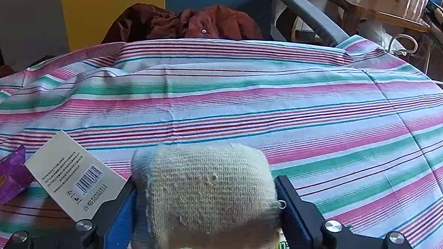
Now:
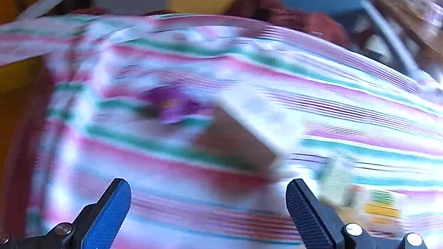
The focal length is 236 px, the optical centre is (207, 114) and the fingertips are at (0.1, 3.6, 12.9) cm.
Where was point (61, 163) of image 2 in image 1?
out of view
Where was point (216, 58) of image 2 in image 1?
[64, 105]
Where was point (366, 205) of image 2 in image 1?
out of view
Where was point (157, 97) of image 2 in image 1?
out of view
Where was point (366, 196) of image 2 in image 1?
out of view
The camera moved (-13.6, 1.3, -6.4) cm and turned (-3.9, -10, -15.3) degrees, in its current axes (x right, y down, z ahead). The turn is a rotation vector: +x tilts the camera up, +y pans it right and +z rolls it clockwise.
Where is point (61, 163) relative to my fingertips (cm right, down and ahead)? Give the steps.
In image 1: out of view, so can't triangulate
Estimated depth ~ 21.6 cm
Right of the camera ~ -15.8 cm
Down from the camera ~ 5.3 cm
From the fingertips = (right, down, depth) - fingertips = (-15.8, 5.3, 21.6) - (0.1, 3.6, 12.9) = (-15.9, 1.7, 8.7) cm
Is that point where the fingertips would close? no
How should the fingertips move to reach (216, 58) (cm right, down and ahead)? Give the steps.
In image 1: (64, 105)
Lens distortion: too large to triangulate
Estimated depth ~ 34.4 cm
Right of the camera ~ 1.4 cm
Down from the camera ~ -8.4 cm
From the fingertips = (right, down, depth) - fingertips = (1.4, -8.4, 34.4) - (0.1, 3.6, 12.9) = (1.3, -12.0, 21.5) cm
Is that point where the fingertips would close? no
